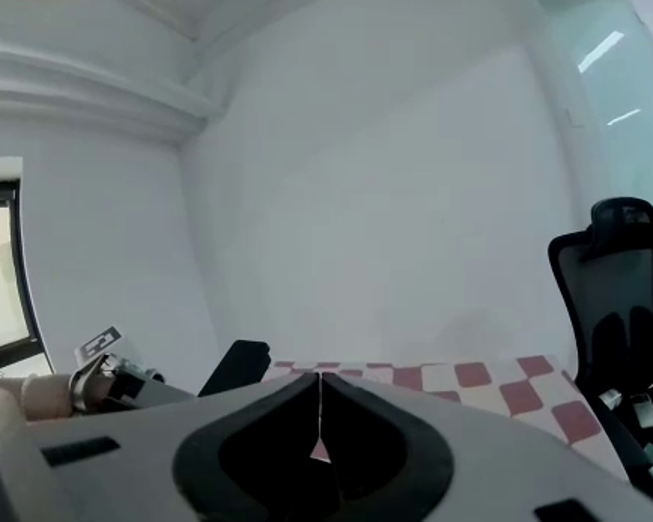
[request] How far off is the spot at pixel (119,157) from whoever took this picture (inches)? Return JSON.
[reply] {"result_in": 40.2}
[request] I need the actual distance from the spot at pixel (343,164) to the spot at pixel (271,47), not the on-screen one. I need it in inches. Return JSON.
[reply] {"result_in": 36.2}
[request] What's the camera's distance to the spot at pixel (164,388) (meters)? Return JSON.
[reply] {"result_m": 0.151}
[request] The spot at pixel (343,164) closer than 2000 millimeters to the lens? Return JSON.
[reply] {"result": true}
